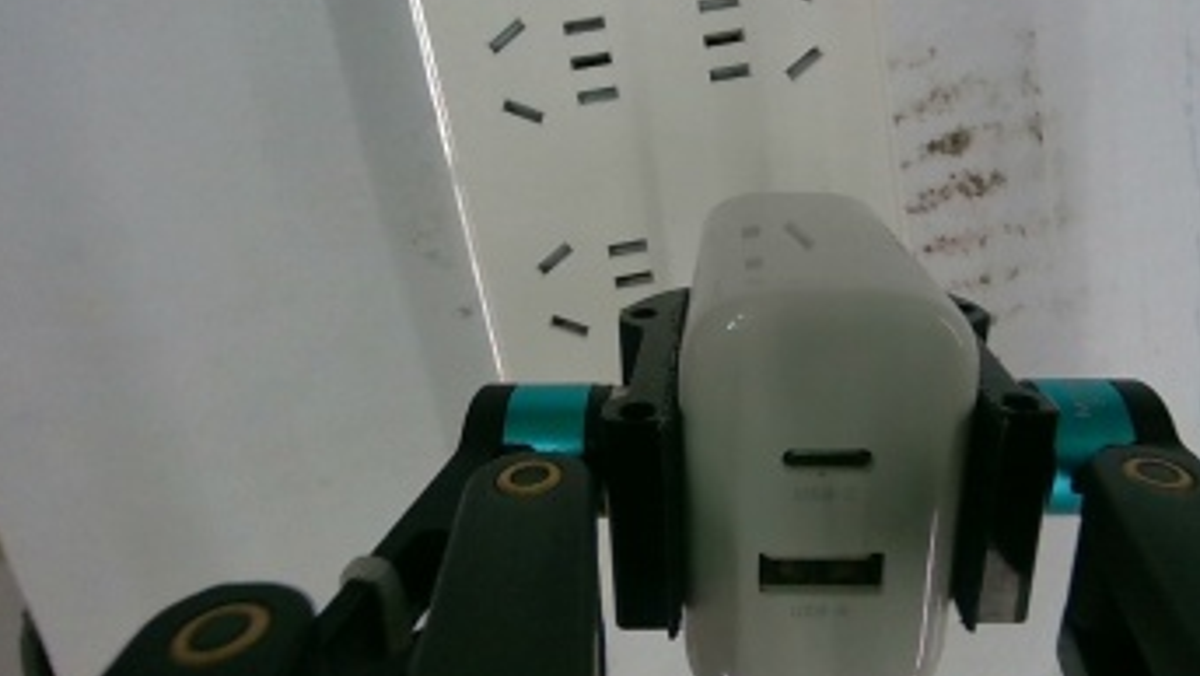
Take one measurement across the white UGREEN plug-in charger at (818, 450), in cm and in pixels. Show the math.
Real span ≈ 2.9 cm
Endpoints: (687, 450), (963, 450)
Apparent span = 963 - 687 = 276 px
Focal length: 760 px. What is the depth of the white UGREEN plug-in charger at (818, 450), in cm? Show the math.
Depth = focal length * real span / apparent span = 760 * 2.9 / 276 = 8.0 cm
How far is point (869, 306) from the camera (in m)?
0.075
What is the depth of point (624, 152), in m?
0.146
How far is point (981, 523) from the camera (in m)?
0.081
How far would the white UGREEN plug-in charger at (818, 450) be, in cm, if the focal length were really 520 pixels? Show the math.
Depth = focal length * real span / apparent span = 520 * 2.9 / 276 = 5.5 cm
